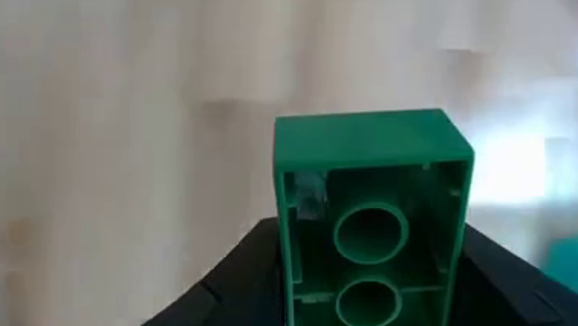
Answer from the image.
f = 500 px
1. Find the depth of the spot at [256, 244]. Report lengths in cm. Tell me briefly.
The spot at [256, 244] lies at roughly 9.3 centimetres from the camera.
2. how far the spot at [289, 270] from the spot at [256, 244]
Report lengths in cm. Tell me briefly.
As the crow flies, the spot at [289, 270] to the spot at [256, 244] is 1.2 centimetres.
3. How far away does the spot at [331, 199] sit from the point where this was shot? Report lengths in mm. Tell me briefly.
Looking through the camera, the spot at [331, 199] is about 83 millimetres away.
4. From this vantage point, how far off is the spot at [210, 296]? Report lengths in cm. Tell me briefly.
The distance from the camera to the spot at [210, 296] is 7.2 centimetres.
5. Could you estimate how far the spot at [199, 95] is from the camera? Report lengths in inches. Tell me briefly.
The depth of the spot at [199, 95] is 7.1 inches.
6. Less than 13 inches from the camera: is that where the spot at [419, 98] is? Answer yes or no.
yes
